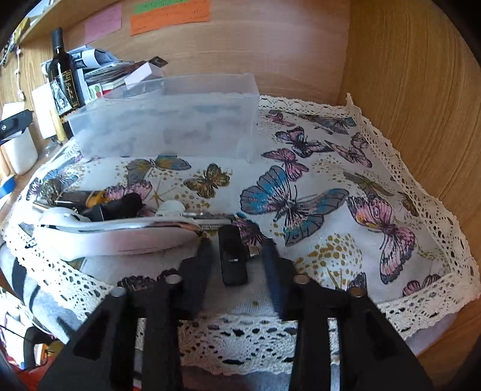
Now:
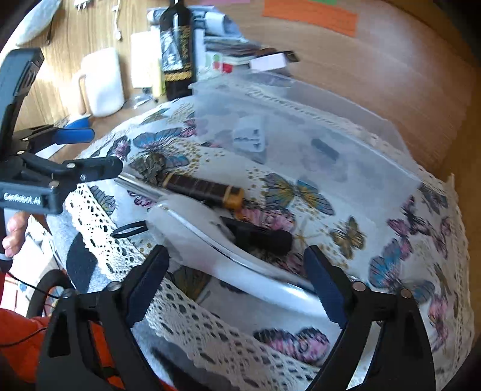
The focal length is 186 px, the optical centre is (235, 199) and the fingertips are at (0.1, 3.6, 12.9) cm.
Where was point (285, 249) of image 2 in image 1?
[135, 209]
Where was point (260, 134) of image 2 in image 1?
[128, 134]
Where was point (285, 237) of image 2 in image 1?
[132, 198]
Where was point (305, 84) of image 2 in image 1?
[169, 78]
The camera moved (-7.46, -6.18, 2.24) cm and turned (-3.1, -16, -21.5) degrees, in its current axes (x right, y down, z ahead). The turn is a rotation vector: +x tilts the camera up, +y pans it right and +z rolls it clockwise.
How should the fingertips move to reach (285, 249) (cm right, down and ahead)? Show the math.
In image 1: (135, 209)
Lens distortion: too large to triangulate
Depth ≈ 12.8 cm
Right of the camera ≈ 3.6 cm
Down from the camera ≈ 3.6 cm
From the fingertips = (right, down, depth) − fingertips = (3.6, 3.6, 12.8) − (0.1, 3.6, 12.9) = (3.5, 0.0, -0.1) cm
If I closed now, would that point be between the fingertips? maybe
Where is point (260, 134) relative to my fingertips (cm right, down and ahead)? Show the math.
In image 1: (128, 134)
Lens distortion: too large to triangulate
Depth ≈ 17.7 cm
Right of the camera ≈ 2.4 cm
Down from the camera ≈ -6.5 cm
From the fingertips = (right, down, depth) − fingertips = (2.4, -6.5, 17.7) − (0.1, 3.6, 12.9) = (2.3, -10.1, 4.8) cm
If I closed now, would that point be between the fingertips? no
